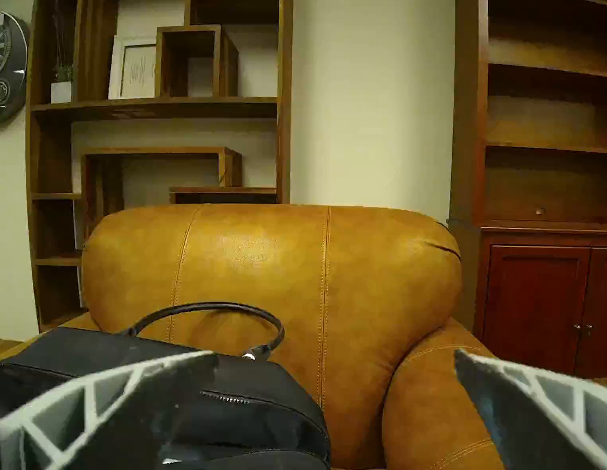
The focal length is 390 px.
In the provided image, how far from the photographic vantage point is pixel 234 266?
29.80 inches

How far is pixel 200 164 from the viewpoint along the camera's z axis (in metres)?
1.847

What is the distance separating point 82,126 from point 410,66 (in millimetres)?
1596

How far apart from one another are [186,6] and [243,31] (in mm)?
335

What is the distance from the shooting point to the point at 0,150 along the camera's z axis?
190.8 cm

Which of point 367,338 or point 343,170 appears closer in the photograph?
point 367,338

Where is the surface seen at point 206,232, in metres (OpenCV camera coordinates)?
(-0.202, -0.008, 0.808)

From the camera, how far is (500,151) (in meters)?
1.627

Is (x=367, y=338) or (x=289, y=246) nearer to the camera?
(x=367, y=338)

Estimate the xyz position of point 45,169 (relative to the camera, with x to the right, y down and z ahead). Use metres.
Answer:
(-1.170, -0.303, 1.700)

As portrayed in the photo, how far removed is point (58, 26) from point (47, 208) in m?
0.828

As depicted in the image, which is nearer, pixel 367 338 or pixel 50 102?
pixel 367 338

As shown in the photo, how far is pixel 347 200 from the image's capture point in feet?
5.956

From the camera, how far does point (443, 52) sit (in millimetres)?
1706

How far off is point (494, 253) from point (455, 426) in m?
1.054

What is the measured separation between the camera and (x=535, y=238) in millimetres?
1361

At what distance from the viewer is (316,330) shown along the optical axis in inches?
27.48
